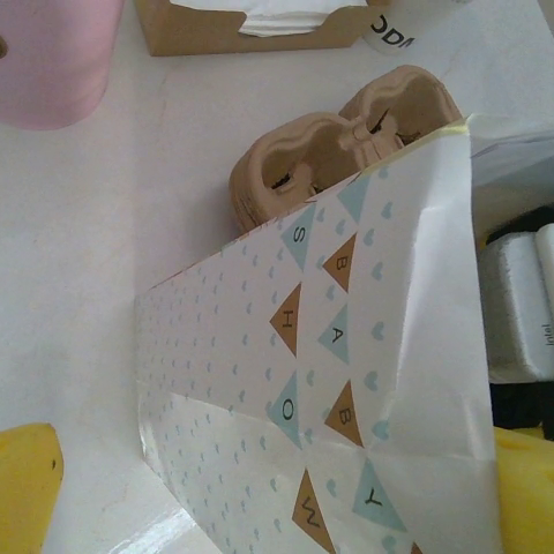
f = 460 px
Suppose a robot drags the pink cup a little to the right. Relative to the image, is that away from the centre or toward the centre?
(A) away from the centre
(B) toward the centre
(B)
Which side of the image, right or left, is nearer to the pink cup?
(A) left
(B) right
(A)
